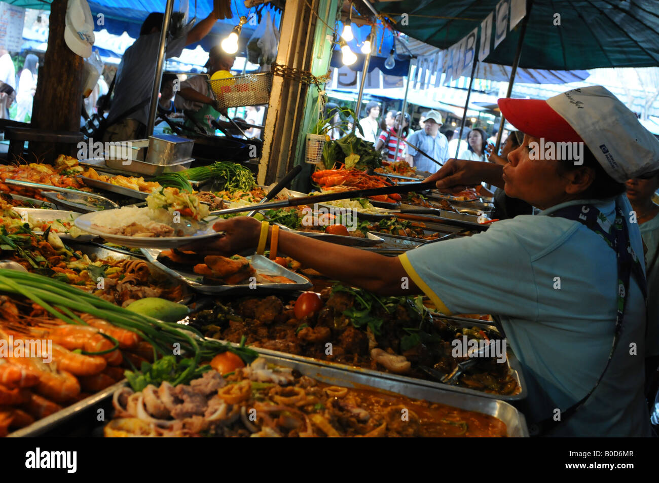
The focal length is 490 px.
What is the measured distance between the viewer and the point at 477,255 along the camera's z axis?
1.85 meters

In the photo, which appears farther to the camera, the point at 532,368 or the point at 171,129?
the point at 171,129

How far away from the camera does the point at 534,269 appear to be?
6.08ft

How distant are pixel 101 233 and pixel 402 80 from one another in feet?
58.7

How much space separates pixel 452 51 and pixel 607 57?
3.08 m

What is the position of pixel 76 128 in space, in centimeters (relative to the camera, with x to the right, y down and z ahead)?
(-249, -111, 482)

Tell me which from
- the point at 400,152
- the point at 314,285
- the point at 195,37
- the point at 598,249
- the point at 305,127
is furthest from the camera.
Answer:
the point at 400,152

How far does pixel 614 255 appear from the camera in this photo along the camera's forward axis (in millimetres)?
1898

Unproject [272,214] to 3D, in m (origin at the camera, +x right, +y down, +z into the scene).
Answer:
(-0.45, -0.22, 3.94)

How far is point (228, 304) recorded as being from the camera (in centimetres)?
222

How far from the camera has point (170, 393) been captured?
1.29 meters

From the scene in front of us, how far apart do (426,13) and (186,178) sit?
7.52 metres

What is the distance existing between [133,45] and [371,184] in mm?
3868

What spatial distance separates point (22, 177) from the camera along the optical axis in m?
3.55

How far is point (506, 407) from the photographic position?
1658 millimetres

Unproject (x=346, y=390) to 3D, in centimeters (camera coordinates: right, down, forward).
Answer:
(6, 51, 168)

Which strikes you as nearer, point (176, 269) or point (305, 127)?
point (176, 269)

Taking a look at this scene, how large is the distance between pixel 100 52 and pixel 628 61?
14789mm

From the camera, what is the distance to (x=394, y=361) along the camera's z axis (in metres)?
1.94

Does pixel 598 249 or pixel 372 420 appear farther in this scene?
pixel 598 249

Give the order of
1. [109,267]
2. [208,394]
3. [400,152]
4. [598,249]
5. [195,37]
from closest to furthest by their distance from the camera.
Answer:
[208,394] < [598,249] < [109,267] < [195,37] < [400,152]

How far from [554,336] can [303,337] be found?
992 millimetres

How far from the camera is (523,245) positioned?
185cm
